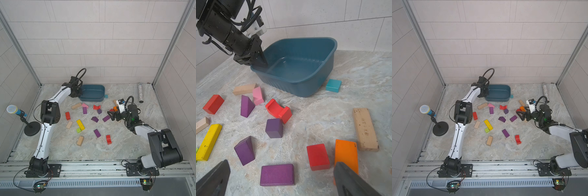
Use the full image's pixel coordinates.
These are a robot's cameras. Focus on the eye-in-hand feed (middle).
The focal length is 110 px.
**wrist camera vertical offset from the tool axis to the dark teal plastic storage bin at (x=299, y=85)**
0.010 m up.

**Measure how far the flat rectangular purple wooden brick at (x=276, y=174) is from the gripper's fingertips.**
0.116 m.

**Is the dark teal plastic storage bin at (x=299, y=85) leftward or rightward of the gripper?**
I'm going with right.

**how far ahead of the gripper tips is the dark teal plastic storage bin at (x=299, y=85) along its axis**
0.174 m.

